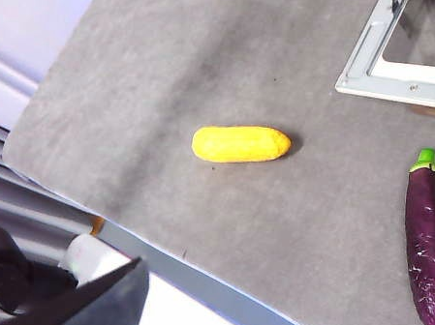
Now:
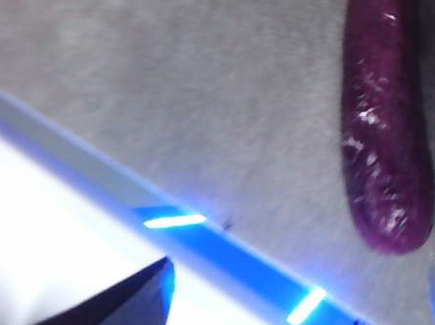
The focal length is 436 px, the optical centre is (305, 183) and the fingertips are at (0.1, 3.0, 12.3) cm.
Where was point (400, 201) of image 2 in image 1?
out of view
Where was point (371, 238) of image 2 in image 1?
[431, 324]
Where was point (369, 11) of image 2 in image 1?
[417, 206]
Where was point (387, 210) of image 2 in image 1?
out of view
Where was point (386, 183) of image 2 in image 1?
out of view
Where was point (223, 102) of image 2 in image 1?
[334, 260]
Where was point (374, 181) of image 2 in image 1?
[429, 287]
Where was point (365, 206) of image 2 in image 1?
[426, 303]
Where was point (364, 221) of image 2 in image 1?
[426, 312]
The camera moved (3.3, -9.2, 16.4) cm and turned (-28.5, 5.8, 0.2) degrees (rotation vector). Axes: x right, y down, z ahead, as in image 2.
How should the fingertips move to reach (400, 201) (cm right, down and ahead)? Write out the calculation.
In image 1: out of view, so can't triangulate
Depth ≈ 18.4 cm
Right of the camera = (x - centre x) × depth / focal length = (400 - 305) × 18.4 / 436 = 4.0 cm
Down from the camera = (y - centre y) × depth / focal length = (201 - 183) × 18.4 / 436 = 0.8 cm
Offset = (right, down, depth) - fingertips = (4.0, 0.8, 18.4) - (0.1, 3.0, 12.3) = (3.9, -2.2, 6.1) cm
Between the fingers? no
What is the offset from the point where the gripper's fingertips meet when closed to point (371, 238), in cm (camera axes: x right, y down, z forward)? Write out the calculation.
In image 1: (431, 324)
Lens distortion: small
Without the rotation = (431, 324) rotated by (28.5, -5.8, -0.2) degrees = (381, 100)
Parallax in y = 100 - 238 = -138 px
Pixels from centre = 100 - 183 = -83 px
Depth = (focal length × move down - pixels from centre × move ahead) / parallax = (436 × (-9.2) - (-83) × 16.4) / (-138) = (-4011.2 - (-1361.2)) / (-138) = -2650 / (-138) = 19.2 cm
Right of the camera = (x - centre x) × depth / focal length = (371 - 305) × 19.2 / 436 = 2.9 cm
Down from the camera = (y - centre y) × depth / focal length = (238 - 183) × 19.2 / 436 = 2.4 cm
Offset = (right, down, depth) - fingertips = (2.9, 2.4, 19.2) - (0.1, 3.0, 12.3) = (2.8, -0.6, 6.9) cm
Between the fingers? no
